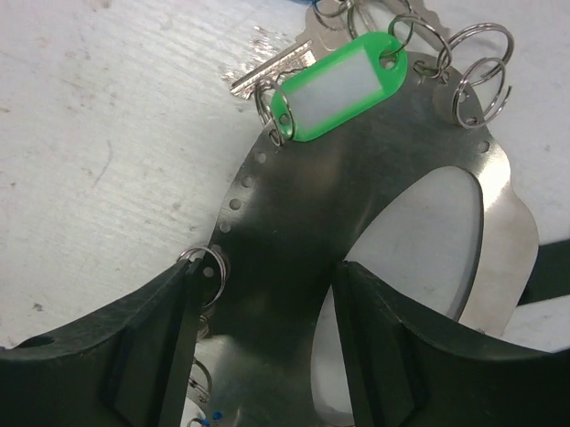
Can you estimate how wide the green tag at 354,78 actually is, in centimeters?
2.1 centimeters
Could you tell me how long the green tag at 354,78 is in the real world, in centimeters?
4.8 centimeters
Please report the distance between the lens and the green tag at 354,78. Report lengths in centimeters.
13.1 centimeters
